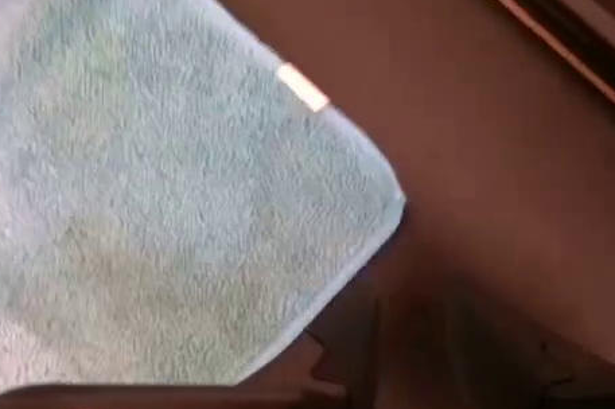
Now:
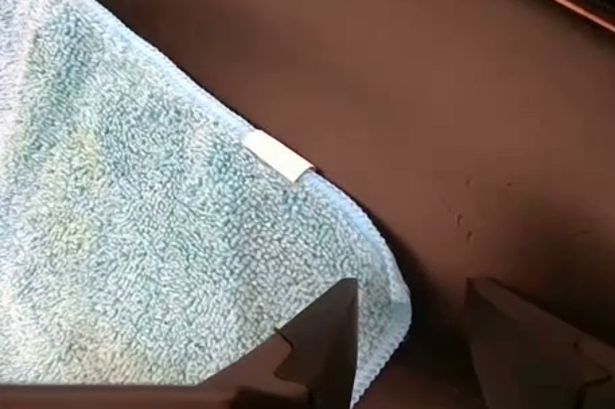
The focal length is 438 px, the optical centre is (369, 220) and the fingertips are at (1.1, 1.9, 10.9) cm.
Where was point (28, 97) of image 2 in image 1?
out of view
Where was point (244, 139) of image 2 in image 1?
[276, 69]
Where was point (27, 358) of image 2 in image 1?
[15, 240]
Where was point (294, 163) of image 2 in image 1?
[317, 97]
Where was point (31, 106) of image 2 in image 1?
[49, 2]
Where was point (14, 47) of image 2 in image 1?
out of view
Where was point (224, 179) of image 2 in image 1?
[251, 101]
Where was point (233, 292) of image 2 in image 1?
[250, 193]
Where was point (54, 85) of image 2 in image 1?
out of view
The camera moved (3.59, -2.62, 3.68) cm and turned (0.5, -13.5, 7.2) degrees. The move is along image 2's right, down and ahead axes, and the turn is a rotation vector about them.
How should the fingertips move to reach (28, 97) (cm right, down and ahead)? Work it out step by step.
In image 1: out of view, so can't triangulate
Depth by eye ≈ 15.4 cm
Right of the camera ≈ -12.2 cm
Down from the camera ≈ -4.4 cm
From the fingertips = (right, down, depth) − fingertips = (-12.2, -4.4, 15.4) − (1.1, 1.9, 10.9) = (-13.3, -6.3, 4.5) cm
Between the fingers? no
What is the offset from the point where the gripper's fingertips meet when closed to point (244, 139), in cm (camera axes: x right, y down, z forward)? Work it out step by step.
In image 1: (276, 69)
Lens distortion: small
Without the rotation = (276, 69) rotated by (-0.5, 13.5, -7.2) degrees = (363, 83)
Disparity in x = 363 − 244 = 119 px
Pixels from centre = 363 − 369 = -6 px
Depth = (focal length × move right − pixels from centre × move ahead) ÷ disparity = (438 × 3.59 − (-6) × 3.68) ÷ 119 = (1572.42 − (-22.08)) ÷ 119 = 1594.5 ÷ 119 = 13.4 cm
Right of the camera = (x − centre x) × depth ÷ focal length = (244 − 369) × 13.4 ÷ 438 = -3.8 cm
Down from the camera = (y − centre y) × depth ÷ focal length = (139 − 220) × 13.4 ÷ 438 = -2.5 cm
From the fingertips = (right, down, depth) − fingertips = (-3.8, -2.5, 13.4) − (1.1, 1.9, 10.9) = (-4.9, -4.4, 2.5) cm
Between the fingers? no
